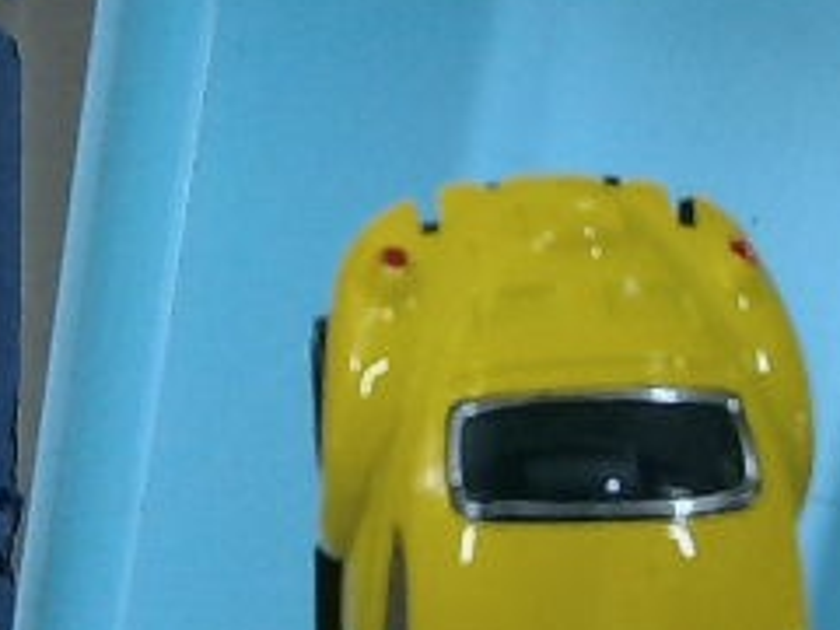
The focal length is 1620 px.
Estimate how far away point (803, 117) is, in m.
0.35
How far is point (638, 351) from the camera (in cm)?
13.9
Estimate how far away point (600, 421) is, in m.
0.14
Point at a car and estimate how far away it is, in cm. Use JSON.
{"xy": [568, 561], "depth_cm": 13.1}
